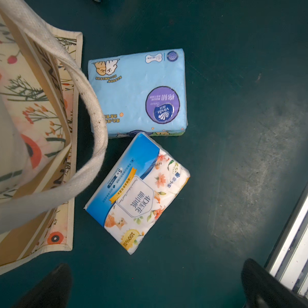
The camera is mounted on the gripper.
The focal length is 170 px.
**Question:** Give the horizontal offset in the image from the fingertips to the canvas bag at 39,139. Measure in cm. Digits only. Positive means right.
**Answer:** -9.7

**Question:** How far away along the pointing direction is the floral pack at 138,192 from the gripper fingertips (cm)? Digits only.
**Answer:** 11.7

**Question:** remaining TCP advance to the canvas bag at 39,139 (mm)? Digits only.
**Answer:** 75

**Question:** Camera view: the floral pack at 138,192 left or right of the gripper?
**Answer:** left

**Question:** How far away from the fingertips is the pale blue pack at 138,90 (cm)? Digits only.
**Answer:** 20.0

